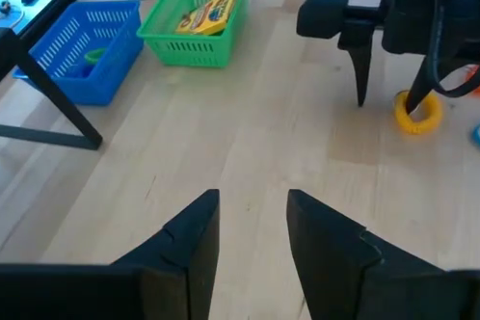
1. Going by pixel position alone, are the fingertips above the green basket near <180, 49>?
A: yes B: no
B
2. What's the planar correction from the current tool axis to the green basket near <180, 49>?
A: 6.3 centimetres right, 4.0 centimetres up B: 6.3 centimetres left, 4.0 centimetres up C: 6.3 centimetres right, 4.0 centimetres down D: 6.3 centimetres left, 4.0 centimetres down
B
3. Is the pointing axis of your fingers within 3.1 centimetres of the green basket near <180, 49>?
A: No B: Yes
A
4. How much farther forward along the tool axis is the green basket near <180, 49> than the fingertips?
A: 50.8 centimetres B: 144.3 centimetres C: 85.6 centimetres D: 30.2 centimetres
D
